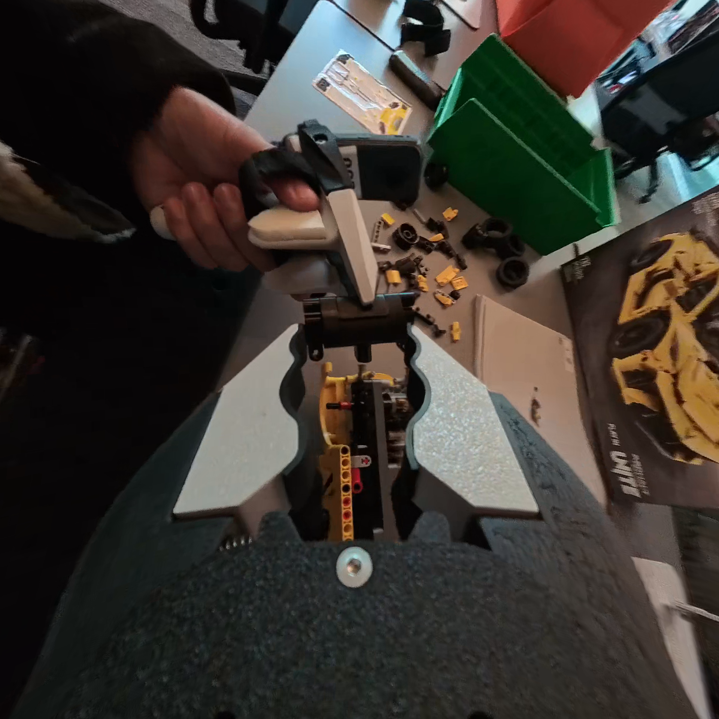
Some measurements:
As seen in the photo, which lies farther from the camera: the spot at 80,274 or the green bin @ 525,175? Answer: green bin @ 525,175
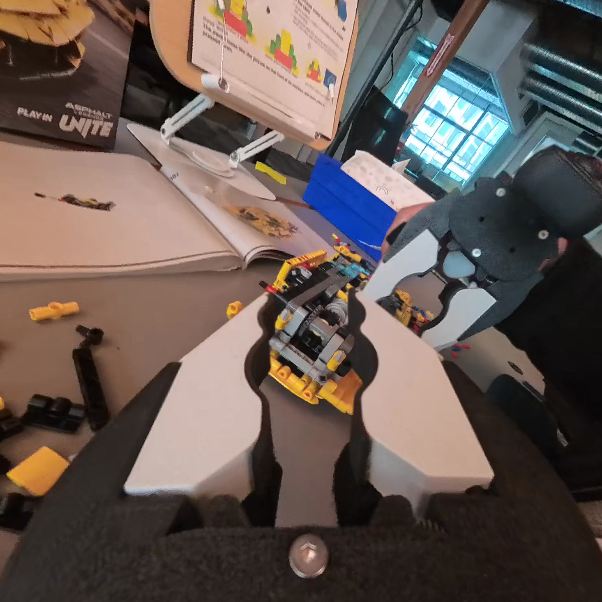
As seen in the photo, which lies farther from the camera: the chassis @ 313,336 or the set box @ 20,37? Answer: set box
